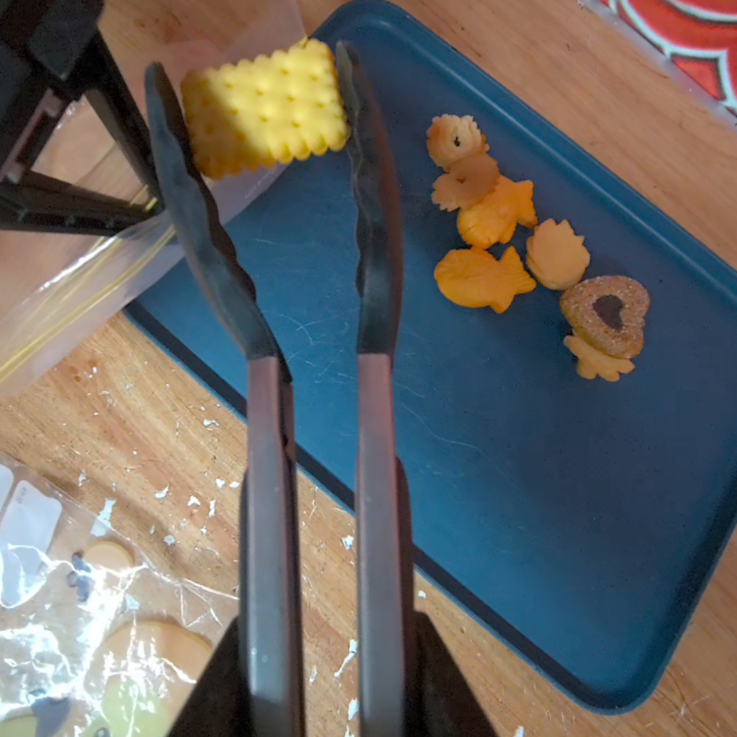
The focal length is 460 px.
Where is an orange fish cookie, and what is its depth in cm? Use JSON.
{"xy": [480, 280], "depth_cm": 27.8}
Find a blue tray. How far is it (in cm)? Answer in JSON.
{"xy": [582, 487], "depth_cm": 28.1}
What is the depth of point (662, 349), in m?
0.30
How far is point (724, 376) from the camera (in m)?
0.30
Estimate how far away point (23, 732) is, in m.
0.23
